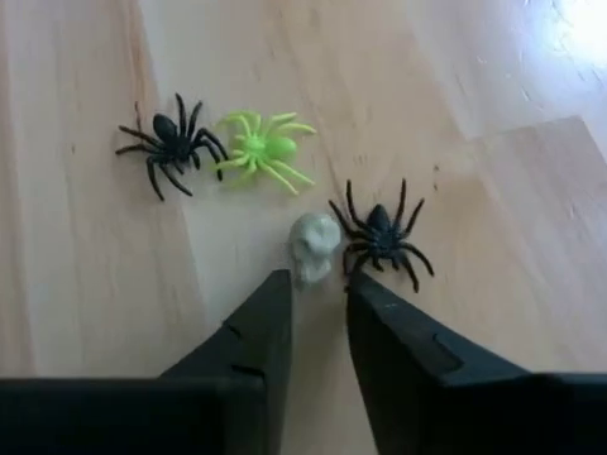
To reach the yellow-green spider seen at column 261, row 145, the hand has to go left.
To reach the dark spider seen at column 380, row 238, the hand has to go right.
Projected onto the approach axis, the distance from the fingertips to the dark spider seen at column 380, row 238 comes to 1 cm.
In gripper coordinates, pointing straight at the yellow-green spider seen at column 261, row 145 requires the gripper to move up.
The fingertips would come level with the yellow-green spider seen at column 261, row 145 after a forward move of 3 cm.
